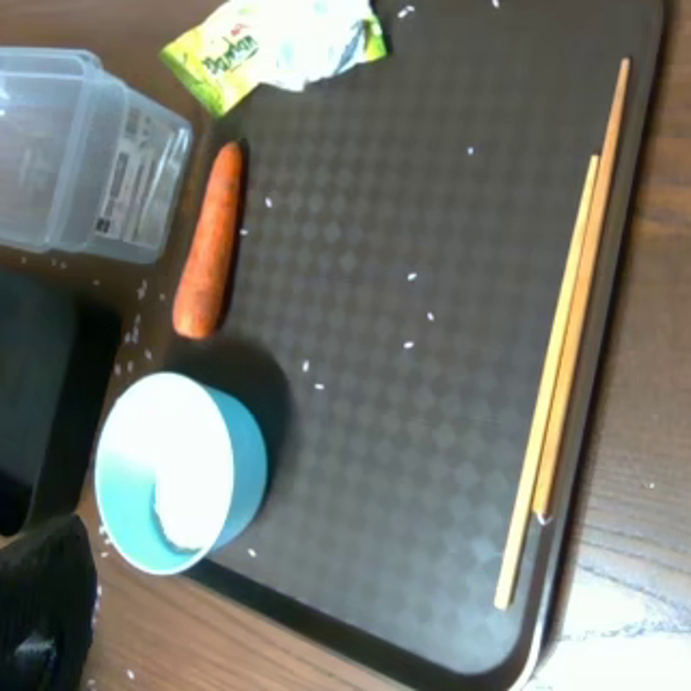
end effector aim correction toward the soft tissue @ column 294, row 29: 0.082 m left / 0.054 m up
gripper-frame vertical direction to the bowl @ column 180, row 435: down
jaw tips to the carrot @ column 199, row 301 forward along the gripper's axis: 0.349 m
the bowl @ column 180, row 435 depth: 0.460 m
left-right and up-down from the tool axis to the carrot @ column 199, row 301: 0.150 m left / 0.111 m down
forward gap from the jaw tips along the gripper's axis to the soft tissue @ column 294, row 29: 0.385 m
